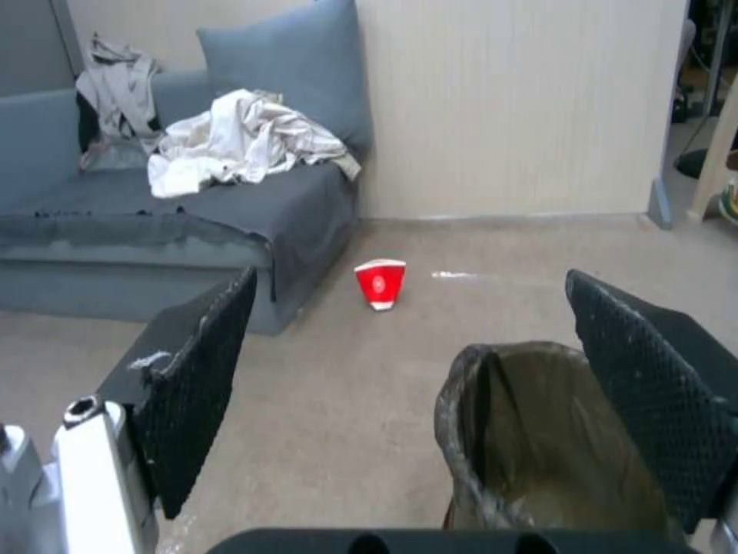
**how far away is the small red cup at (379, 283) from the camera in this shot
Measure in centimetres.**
~111.2 centimetres

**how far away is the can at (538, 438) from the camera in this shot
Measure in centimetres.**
~54.9 centimetres

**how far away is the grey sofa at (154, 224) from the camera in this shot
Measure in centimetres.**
~104.4 centimetres

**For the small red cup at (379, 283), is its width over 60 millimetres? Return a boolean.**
true

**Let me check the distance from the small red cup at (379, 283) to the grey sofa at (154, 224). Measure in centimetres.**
~64.5 centimetres

